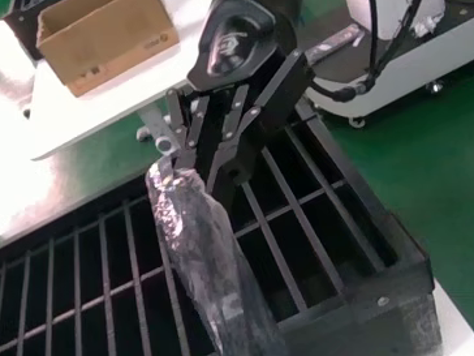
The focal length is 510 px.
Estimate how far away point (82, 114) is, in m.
1.200
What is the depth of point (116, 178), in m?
2.349
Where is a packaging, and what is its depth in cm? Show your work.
Location: (104, 30)
Edge pixels: (47, 60), (160, 1)
Size in the image = sqrt((160 - 47)**2 + (60 - 1)**2) = 127 px
True size ~ 30.1 cm
Distance from the camera = focal length * true size / size in the image = 510 * 30.1 / 127 = 120.9 cm
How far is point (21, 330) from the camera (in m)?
0.594
